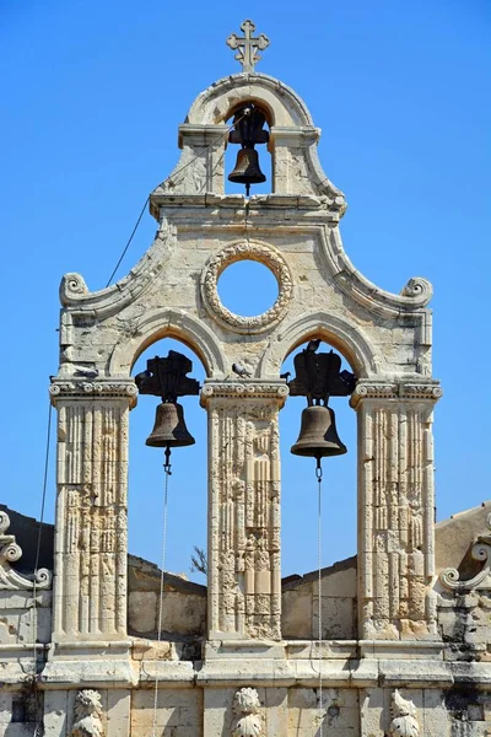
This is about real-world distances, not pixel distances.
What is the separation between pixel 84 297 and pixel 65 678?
13.6ft

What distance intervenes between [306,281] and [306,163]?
1.35 m

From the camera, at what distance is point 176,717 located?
25.9m

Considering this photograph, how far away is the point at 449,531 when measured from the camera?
27.1 meters

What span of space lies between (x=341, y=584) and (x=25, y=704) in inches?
147

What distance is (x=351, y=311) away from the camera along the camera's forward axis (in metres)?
26.8

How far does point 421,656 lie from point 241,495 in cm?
260

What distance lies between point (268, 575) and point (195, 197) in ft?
14.0

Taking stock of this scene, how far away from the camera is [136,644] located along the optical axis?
85.4ft

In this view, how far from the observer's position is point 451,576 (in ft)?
86.8

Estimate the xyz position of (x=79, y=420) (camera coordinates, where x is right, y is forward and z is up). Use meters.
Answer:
(-1.81, 26.33, -0.57)

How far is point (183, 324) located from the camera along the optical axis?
26.6 metres

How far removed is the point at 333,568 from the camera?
88.1 feet

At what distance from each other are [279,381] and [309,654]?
2.97 m

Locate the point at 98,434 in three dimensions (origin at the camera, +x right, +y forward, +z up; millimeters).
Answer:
(-1590, 26297, -712)

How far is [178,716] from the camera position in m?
25.9

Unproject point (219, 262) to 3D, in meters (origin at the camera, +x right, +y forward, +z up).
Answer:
(-0.29, 26.75, 1.17)

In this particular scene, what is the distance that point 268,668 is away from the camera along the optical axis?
85.0ft
